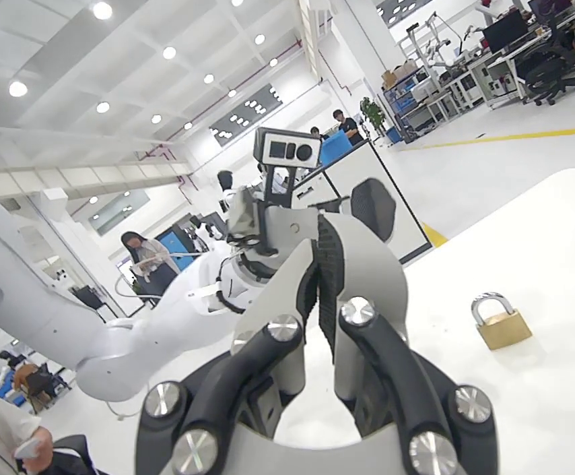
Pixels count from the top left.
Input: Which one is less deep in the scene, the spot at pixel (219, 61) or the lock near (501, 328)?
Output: The lock near (501, 328).
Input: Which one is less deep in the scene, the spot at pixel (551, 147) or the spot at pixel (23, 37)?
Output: The spot at pixel (551, 147).
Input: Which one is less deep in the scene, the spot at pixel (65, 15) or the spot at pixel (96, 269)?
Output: The spot at pixel (65, 15).
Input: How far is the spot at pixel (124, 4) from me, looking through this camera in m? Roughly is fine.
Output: ~3.5 metres.
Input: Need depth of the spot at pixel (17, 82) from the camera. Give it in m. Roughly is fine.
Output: ~3.6 metres.
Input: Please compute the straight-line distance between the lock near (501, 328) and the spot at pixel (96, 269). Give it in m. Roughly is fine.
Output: ~5.5 metres.
